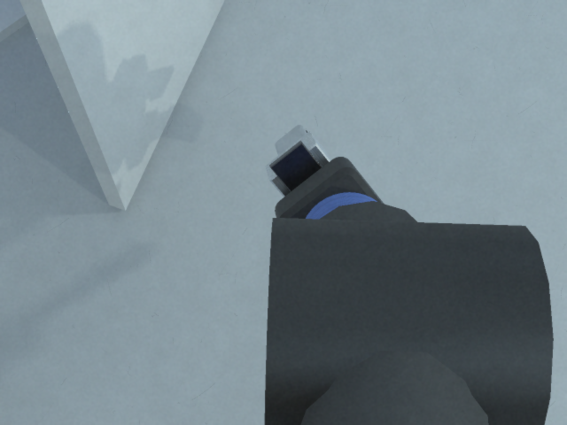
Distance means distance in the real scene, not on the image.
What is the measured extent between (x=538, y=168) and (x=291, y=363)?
46.0 cm

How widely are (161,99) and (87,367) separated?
21.0 cm

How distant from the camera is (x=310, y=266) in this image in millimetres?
336

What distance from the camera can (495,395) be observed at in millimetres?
327

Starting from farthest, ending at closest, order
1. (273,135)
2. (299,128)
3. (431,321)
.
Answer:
1. (273,135)
2. (299,128)
3. (431,321)

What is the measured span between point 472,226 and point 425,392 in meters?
0.081

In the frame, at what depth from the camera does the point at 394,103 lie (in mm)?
753

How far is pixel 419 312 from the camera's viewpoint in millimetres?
328

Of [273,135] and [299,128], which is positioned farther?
[273,135]

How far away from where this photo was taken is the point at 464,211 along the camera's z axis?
71.6cm

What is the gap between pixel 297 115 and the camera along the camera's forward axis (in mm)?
748

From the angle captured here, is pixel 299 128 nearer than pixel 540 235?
Yes

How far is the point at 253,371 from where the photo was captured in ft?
2.188

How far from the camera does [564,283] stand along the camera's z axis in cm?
69.4

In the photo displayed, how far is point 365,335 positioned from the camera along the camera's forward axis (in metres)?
0.325

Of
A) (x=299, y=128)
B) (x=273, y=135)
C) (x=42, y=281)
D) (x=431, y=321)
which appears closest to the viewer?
(x=431, y=321)

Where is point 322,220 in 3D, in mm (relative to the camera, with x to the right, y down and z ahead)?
(15, 3, 367)

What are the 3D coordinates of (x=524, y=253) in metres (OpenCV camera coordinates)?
(0.091, 0.015, 0.344)

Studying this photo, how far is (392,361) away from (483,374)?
33mm

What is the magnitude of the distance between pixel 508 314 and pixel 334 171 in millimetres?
174

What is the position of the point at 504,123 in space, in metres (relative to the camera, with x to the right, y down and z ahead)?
(0.180, -0.073, 0.746)

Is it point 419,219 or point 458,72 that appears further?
point 458,72

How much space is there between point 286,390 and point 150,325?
36.7 centimetres
